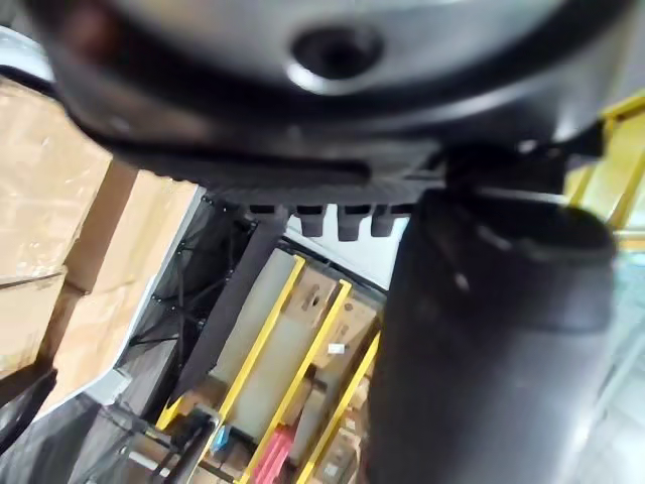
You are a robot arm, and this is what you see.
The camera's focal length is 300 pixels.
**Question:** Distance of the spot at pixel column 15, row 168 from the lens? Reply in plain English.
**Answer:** The spot at pixel column 15, row 168 lies at roughly 0.294 m from the camera.

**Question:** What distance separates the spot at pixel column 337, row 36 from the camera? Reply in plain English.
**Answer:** Relative to the camera, the spot at pixel column 337, row 36 sits at a depth of 0.040 m.

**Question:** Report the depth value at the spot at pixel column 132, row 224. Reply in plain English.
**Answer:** The estimated depth of the spot at pixel column 132, row 224 from the camera is 0.504 m.

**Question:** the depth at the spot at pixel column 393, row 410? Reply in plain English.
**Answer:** The distance between the lens and the spot at pixel column 393, row 410 is 0.062 m.

